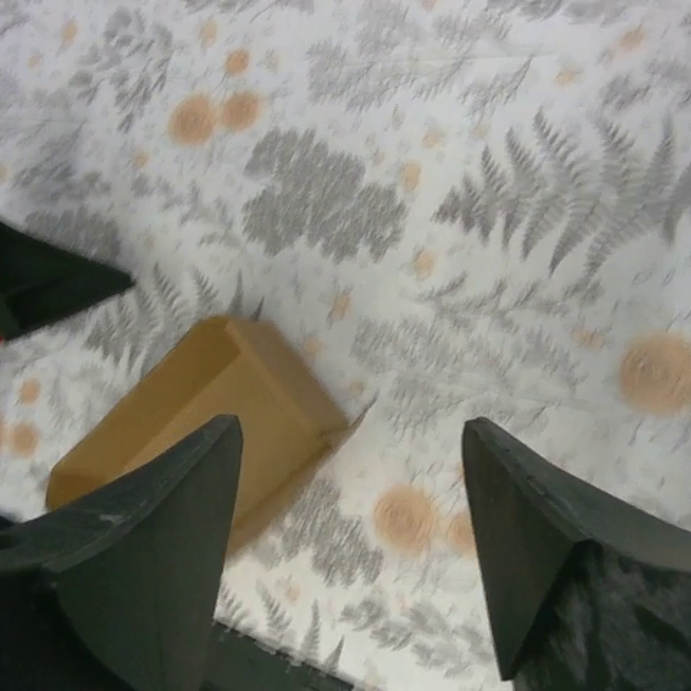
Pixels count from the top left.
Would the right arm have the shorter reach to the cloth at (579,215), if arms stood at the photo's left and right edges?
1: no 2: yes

2

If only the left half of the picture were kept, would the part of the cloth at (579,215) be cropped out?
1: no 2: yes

2

